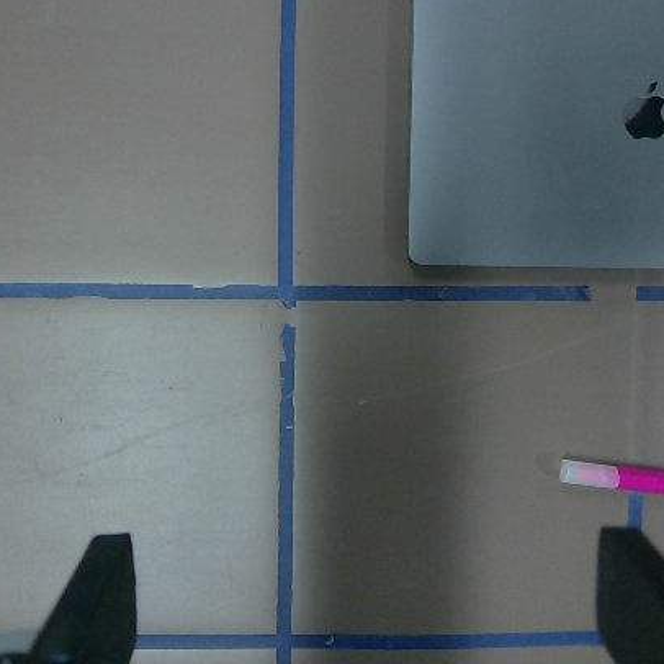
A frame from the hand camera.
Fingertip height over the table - 35.2 cm
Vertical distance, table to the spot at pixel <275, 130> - 0.0 cm
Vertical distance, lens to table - 51.0 cm
